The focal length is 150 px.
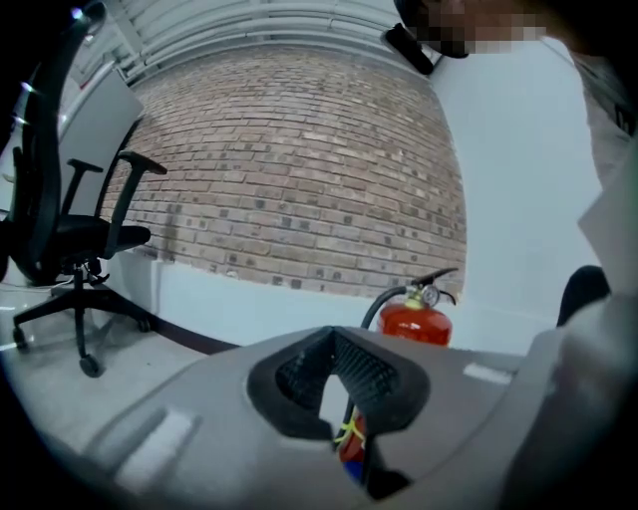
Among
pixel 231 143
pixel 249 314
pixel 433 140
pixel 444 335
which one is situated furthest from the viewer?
pixel 433 140

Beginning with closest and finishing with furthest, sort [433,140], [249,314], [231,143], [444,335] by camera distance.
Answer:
[444,335] < [249,314] < [231,143] < [433,140]

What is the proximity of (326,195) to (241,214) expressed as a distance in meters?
0.359

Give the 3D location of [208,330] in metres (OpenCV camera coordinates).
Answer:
(-0.448, 0.304, 0.469)

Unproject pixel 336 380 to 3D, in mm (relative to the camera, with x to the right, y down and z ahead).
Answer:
(53, 492, 479)

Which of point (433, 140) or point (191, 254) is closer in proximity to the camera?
point (191, 254)

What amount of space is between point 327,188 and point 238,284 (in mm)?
530

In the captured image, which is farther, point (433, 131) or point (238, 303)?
point (433, 131)

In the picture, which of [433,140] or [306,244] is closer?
[306,244]

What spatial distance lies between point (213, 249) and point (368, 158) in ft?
2.647

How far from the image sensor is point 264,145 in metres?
0.586

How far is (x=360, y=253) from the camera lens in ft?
2.002

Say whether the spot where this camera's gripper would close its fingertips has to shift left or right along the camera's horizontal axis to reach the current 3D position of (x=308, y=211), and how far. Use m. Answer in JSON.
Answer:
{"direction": "left", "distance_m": 0.066}

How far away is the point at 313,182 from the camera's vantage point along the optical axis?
0.603 metres

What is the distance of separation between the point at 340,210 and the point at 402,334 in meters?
0.522

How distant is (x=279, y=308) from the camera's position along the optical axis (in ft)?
1.754

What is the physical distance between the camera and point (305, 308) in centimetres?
54.9

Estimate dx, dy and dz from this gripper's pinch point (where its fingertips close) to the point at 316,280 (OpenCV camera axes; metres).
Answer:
(-0.033, 0.054, 0.473)

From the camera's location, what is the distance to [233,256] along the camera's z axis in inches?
21.60

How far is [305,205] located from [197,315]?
0.629 metres

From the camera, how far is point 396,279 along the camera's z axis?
2.044ft

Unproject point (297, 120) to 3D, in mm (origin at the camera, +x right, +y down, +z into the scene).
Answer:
(-128, -679, 610)

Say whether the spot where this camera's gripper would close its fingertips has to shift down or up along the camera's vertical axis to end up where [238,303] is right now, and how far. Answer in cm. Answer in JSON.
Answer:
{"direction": "down", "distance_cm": 13.8}

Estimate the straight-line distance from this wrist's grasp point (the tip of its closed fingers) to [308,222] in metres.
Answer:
0.517

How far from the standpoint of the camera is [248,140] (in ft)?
1.896

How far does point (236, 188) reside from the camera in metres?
0.563

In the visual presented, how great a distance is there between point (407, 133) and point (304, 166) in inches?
26.63
